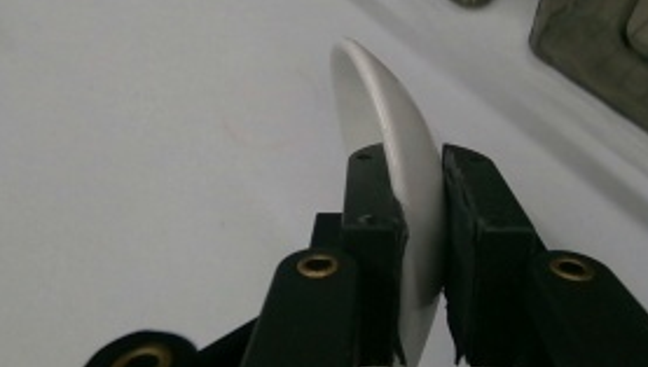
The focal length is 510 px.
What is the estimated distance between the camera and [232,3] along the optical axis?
23.5 centimetres

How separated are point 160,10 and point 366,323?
0.695 ft

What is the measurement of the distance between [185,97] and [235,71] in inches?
0.91

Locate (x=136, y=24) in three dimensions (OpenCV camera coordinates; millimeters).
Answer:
(-87, -75, 240)

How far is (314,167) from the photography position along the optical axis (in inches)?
7.54

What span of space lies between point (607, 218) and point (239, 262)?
0.412ft

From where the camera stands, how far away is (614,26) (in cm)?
15.5

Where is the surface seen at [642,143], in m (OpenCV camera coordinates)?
(0.115, -0.014, 0.173)

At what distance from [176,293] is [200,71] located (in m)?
0.095

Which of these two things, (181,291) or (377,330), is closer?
(377,330)

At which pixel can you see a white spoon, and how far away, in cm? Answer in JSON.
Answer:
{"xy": [391, 139], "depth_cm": 9.7}

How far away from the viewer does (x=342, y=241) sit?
2.94 inches

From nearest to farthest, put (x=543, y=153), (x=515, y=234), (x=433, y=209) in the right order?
(x=515, y=234)
(x=433, y=209)
(x=543, y=153)

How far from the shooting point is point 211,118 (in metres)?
0.209

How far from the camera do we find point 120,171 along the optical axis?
20.5 centimetres

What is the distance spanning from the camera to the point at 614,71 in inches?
6.58

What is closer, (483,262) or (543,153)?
(483,262)

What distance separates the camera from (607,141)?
17.6 cm
